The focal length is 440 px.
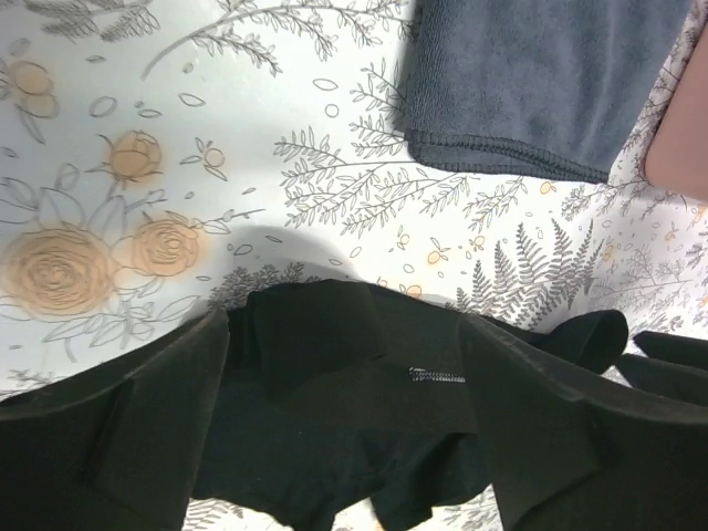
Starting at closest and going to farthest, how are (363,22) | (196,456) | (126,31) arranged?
(196,456) → (126,31) → (363,22)

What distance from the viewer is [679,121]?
0.279m

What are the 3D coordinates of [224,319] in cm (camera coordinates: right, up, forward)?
(-4.2, -1.7, 14.9)

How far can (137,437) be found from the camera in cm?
8.7

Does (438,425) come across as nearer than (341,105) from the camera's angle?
No

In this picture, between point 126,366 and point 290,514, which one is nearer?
point 126,366

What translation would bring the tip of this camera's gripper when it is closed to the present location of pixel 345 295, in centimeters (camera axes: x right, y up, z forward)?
(0.2, 0.6, 4.4)

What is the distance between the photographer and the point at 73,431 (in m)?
0.067

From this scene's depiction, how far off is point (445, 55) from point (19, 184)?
173 mm

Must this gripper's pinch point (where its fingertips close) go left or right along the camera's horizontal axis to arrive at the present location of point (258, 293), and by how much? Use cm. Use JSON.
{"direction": "left", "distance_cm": 3.6}

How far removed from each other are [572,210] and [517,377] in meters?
0.235

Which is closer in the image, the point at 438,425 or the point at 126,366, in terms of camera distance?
the point at 126,366

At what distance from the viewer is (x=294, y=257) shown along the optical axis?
0.214 m

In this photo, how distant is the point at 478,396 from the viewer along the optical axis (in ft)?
0.420

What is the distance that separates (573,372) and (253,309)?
125 mm

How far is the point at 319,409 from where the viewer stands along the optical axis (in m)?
0.216

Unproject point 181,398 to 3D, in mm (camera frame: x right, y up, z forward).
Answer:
(-42, -33, 110)

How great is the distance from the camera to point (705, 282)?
1.437 feet

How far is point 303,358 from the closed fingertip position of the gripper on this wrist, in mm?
33

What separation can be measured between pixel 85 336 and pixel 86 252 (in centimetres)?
3.9

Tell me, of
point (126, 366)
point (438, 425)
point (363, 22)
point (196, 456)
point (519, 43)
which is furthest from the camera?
point (438, 425)

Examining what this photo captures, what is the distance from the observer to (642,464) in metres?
0.057

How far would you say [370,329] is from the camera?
19.1 cm

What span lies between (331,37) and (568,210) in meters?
0.202

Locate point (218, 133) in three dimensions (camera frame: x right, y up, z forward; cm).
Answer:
(-5.1, 5.5, 17.4)

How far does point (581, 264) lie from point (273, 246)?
24.4 cm

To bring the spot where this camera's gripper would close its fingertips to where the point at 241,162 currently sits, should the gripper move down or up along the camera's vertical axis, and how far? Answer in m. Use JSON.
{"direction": "up", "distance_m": 0.063}
